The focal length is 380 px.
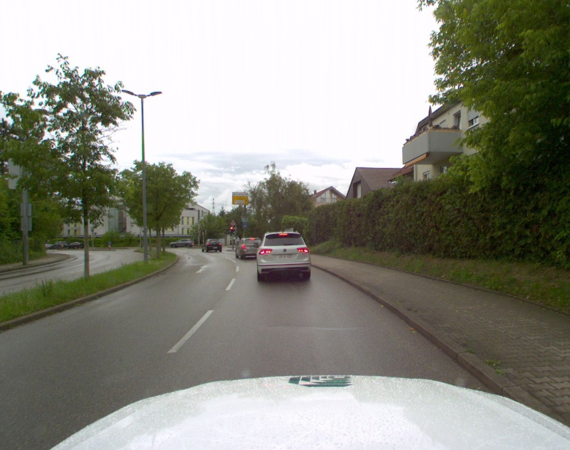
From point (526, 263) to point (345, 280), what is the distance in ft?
17.5

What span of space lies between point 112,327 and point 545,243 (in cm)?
844

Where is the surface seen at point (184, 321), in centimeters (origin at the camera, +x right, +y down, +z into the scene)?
(-179, 174, 704)

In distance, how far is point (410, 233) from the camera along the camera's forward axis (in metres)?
13.5

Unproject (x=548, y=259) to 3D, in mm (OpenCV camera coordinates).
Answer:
(5526, 710, 7492)

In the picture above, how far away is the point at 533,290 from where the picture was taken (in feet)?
22.6

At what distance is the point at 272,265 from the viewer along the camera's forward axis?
39.3 feet

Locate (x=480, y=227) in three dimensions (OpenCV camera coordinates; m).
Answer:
(4.98, 0.06, 9.22)

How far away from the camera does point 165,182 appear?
72.8ft

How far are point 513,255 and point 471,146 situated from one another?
9.04 feet

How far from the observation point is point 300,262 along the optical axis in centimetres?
1206

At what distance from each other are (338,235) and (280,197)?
18.8 m

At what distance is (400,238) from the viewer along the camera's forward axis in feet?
48.0

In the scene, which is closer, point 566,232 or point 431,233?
point 566,232

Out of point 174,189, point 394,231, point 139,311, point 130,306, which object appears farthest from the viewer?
point 174,189

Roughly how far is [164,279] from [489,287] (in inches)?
443

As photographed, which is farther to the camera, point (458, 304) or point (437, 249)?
point (437, 249)

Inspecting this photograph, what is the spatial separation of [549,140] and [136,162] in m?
21.2

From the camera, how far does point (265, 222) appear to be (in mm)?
44371

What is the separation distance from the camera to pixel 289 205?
4340 centimetres

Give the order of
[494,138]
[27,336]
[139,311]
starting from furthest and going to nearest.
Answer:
1. [139,311]
2. [494,138]
3. [27,336]

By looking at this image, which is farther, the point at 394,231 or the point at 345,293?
the point at 394,231

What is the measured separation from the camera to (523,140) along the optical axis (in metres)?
6.50
